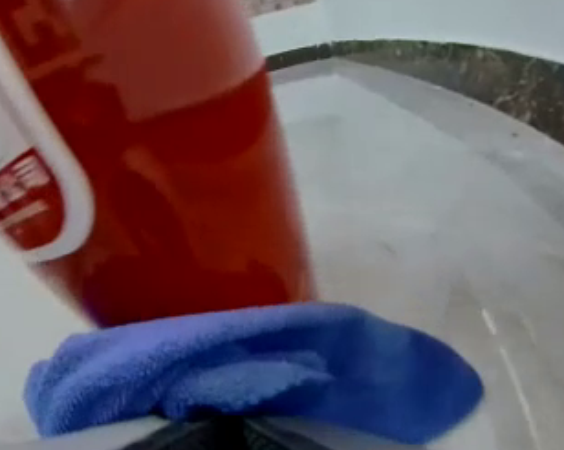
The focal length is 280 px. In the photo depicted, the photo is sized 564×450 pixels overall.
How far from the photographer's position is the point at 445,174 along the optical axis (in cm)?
26.2

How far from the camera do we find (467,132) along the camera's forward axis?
1.110ft

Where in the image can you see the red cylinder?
[174, 112]

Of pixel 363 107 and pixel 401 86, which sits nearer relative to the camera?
pixel 363 107

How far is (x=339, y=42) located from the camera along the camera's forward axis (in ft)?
4.275

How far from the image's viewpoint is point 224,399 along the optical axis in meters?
0.085

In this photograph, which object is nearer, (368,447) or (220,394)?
(368,447)

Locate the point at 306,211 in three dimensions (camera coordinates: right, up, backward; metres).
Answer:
(0.023, 0.013, -0.256)

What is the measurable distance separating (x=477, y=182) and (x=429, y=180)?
0.147 feet

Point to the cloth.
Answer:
[266, 368]

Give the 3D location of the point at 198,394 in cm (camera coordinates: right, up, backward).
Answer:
(-2.9, -6.1, -8.5)

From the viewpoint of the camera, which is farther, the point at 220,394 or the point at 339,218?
the point at 339,218

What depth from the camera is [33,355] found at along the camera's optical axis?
0.169 metres

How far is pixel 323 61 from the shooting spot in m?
1.452

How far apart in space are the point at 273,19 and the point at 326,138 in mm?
1558

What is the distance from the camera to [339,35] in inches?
49.51

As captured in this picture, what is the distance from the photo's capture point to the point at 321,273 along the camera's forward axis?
188mm

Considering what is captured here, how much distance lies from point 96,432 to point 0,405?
208mm

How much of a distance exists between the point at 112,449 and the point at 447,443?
5.28 inches
